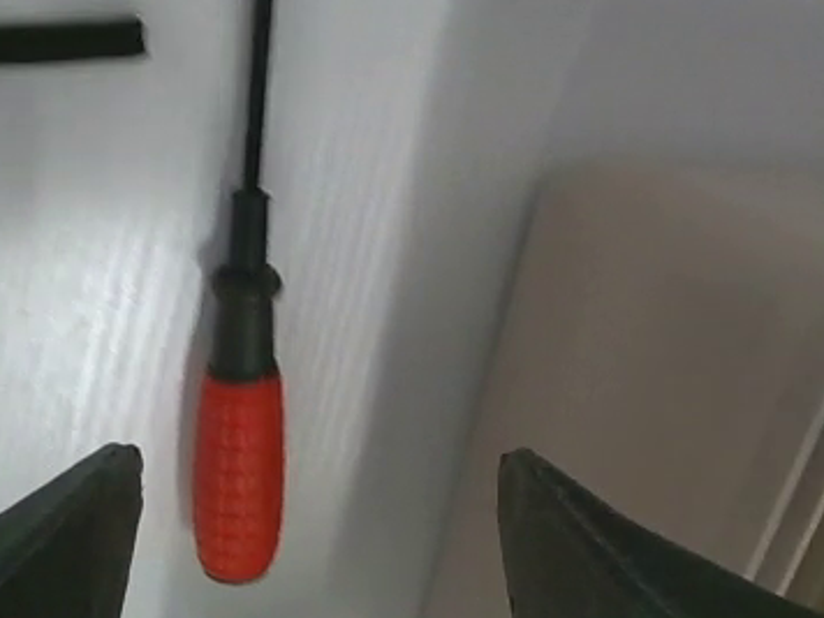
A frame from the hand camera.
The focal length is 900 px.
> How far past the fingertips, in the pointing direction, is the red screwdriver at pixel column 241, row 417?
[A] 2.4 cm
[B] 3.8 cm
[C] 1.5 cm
B
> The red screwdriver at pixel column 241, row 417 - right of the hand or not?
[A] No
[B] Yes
A
